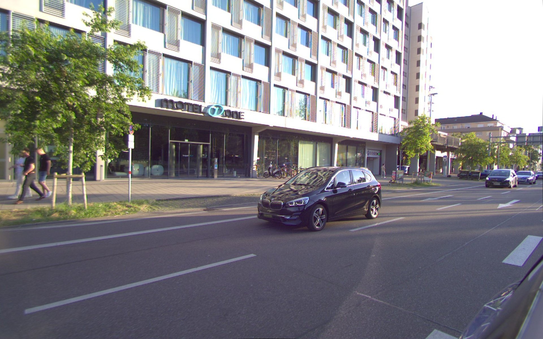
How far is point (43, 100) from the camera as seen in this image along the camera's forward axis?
750 centimetres

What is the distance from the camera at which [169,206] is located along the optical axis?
998cm

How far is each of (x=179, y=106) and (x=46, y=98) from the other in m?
9.91

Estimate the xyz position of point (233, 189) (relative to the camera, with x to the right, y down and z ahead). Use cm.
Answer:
(-186, 119, 1501)

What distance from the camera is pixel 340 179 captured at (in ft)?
29.2

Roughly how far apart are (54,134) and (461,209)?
13487mm

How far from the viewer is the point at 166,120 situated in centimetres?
1909

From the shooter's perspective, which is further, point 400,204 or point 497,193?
point 497,193

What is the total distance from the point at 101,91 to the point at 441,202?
14026 millimetres

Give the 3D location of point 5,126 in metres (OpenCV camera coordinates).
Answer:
(-6.65, -0.98, 7.12)

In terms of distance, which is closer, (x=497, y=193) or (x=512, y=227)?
(x=512, y=227)

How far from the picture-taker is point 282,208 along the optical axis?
690cm

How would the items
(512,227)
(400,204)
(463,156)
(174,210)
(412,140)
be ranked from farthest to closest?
(463,156) > (412,140) > (400,204) > (174,210) > (512,227)

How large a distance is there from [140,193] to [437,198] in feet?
46.5

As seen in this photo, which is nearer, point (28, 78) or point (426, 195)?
point (28, 78)

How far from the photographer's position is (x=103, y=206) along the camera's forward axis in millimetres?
8990

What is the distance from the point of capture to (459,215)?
892 cm

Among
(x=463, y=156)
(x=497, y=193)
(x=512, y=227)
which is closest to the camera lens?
(x=512, y=227)

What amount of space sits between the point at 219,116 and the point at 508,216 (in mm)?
15805

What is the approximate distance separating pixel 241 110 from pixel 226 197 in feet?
31.0

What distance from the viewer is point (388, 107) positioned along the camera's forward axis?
115 feet

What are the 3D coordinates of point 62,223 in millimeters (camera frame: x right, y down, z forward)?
(-5314, 1432, 7256)

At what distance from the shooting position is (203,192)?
525 inches
